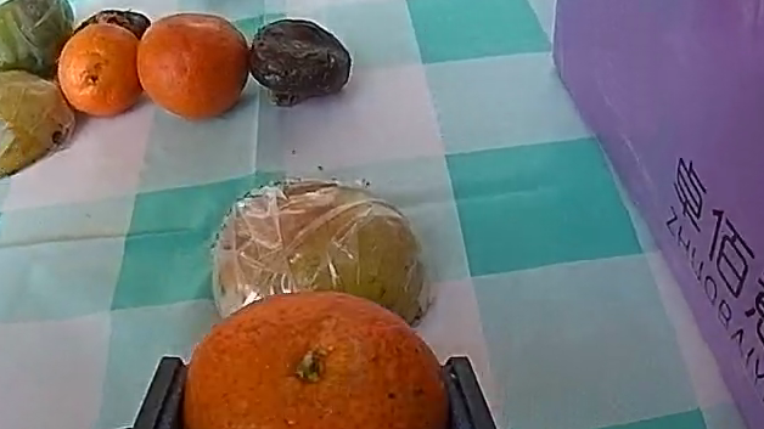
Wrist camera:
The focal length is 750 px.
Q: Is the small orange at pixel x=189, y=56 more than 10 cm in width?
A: No
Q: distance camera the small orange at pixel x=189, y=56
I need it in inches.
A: Close to 10.9 in.
